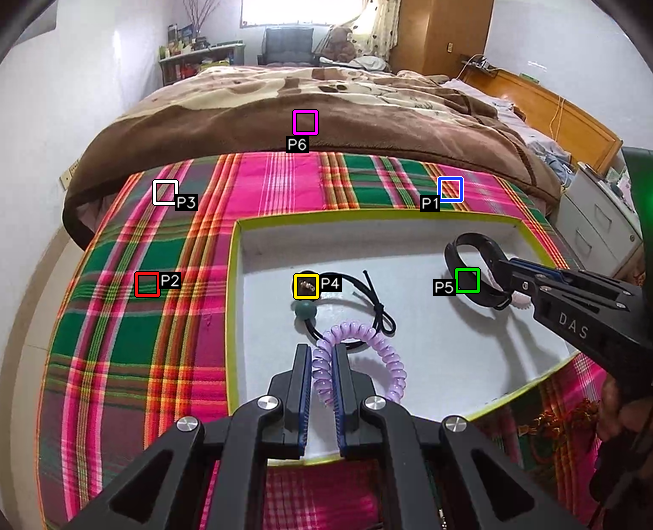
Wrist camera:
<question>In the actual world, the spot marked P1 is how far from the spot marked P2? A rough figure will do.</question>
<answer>approximately 34 cm</answer>
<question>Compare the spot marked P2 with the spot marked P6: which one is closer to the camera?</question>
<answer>the spot marked P2</answer>
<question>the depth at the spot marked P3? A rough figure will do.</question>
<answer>approximately 24 cm</answer>
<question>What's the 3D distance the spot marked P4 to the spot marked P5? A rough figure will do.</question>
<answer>approximately 11 cm</answer>
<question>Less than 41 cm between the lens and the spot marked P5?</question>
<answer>yep</answer>
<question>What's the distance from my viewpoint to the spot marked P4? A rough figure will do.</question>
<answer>approximately 16 cm</answer>
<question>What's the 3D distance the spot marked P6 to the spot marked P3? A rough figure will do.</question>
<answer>approximately 44 cm</answer>
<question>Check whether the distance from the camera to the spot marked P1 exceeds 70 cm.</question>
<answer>nope</answer>
